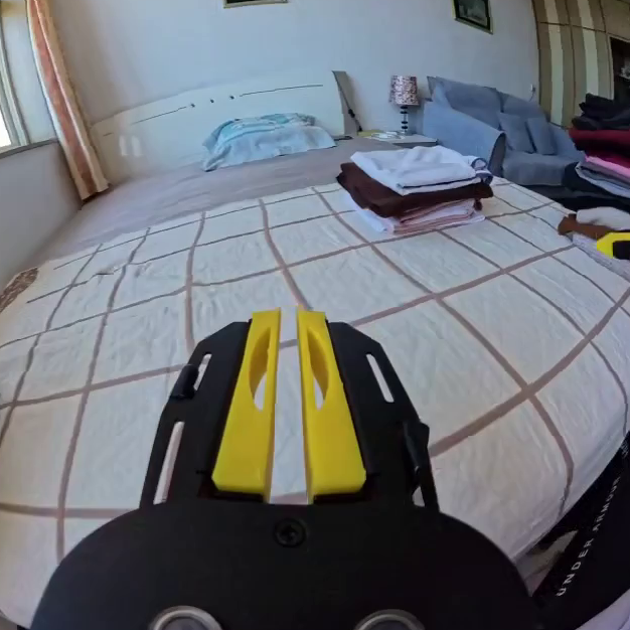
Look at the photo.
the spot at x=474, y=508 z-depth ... 194 millimetres
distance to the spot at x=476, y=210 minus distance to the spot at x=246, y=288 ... 139 millimetres
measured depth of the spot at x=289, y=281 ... 464 millimetres
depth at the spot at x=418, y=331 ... 354 millimetres
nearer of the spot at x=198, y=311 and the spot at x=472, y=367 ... the spot at x=472, y=367
